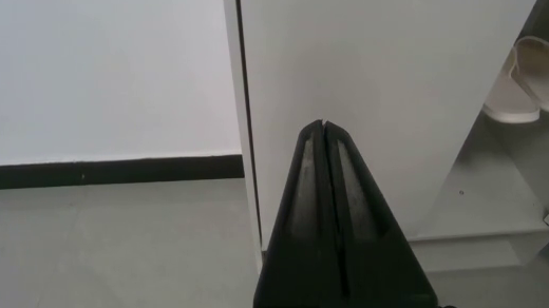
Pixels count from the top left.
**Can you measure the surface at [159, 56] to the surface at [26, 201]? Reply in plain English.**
The surface at [26, 201] lies at a distance from the surface at [159, 56] of about 0.487 meters.

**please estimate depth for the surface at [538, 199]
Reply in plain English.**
The surface at [538, 199] lies at roughly 0.595 meters from the camera.

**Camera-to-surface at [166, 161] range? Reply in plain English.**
The camera sees the surface at [166, 161] at a depth of 0.780 meters.

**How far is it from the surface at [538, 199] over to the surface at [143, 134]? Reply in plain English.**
The distance from the surface at [538, 199] to the surface at [143, 134] is 0.771 meters.

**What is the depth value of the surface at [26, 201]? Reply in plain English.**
The camera sees the surface at [26, 201] at a depth of 0.803 meters.

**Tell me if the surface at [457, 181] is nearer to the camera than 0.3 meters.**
no

